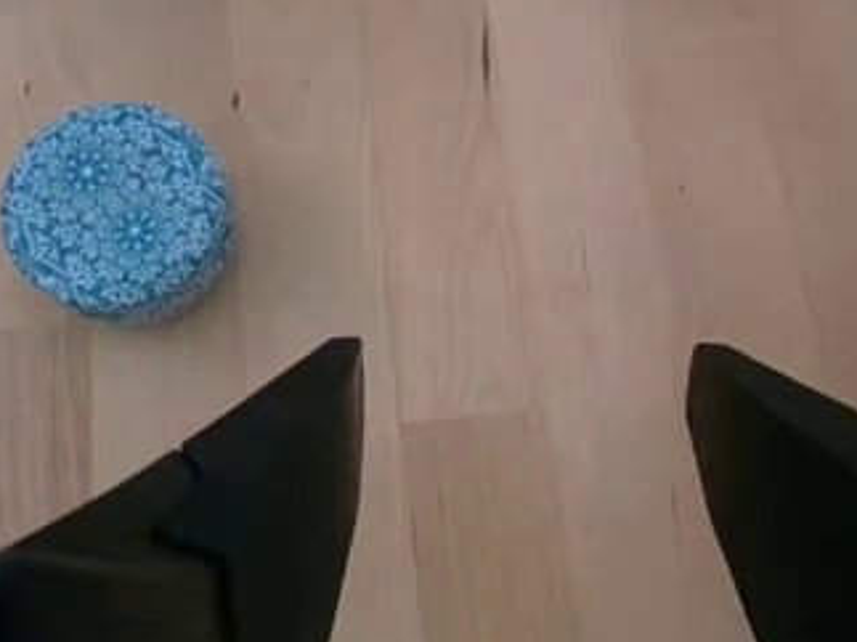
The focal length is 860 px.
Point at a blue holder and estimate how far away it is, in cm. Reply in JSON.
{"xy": [120, 205], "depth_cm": 24.0}
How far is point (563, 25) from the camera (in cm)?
31.3
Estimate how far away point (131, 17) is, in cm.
29.9
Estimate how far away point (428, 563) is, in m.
0.259
